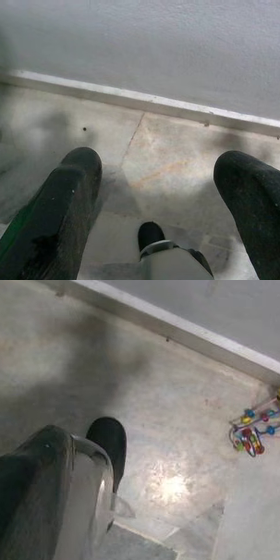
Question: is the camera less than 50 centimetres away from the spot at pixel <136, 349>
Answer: no

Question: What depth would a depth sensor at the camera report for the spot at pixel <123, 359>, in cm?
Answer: 64.6

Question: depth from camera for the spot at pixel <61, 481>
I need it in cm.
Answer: 9.3

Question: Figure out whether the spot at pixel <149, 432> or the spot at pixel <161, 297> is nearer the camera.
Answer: spot at pixel <161, 297>

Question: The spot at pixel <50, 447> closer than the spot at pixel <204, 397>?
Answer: yes

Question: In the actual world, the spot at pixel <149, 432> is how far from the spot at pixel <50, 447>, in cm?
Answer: 55.9

